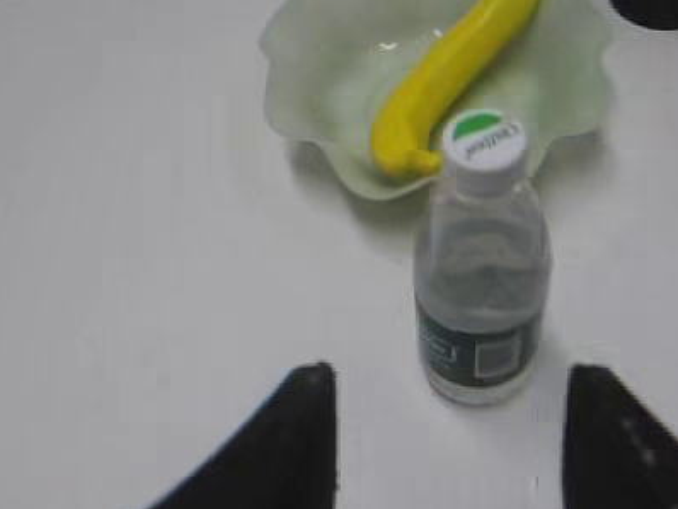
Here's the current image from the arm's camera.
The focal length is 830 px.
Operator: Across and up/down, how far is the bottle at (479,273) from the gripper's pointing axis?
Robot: Right by 0.016 metres; down by 0.067 metres.
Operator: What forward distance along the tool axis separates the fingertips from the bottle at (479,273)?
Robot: 0.196 metres.
